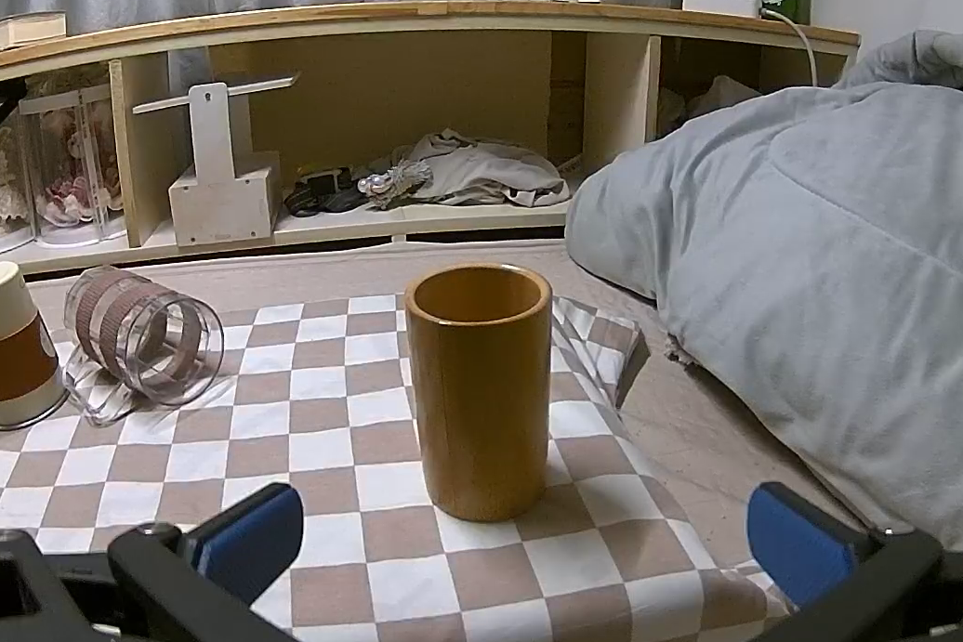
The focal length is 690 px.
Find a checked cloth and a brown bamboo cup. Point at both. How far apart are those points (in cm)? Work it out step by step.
Checked cloth: pixel (329, 415), depth ≈ 43.6 cm
Brown bamboo cup: pixel (481, 392), depth ≈ 31.9 cm
Offset across the image ≈ 11.2 cm
Depth offset = 43.6 − 31.9 = 11.7 cm
Total distance = √(offset across the image² + depth offset²) = √(11.2² + 11.7²) = 16.2 cm
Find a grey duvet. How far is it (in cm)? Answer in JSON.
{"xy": [933, 277], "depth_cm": 41.4}
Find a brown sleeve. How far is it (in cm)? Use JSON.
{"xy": [2, 355], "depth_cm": 38.0}
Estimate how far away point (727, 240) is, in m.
0.595
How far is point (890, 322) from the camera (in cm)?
42.4
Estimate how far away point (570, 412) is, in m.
0.443
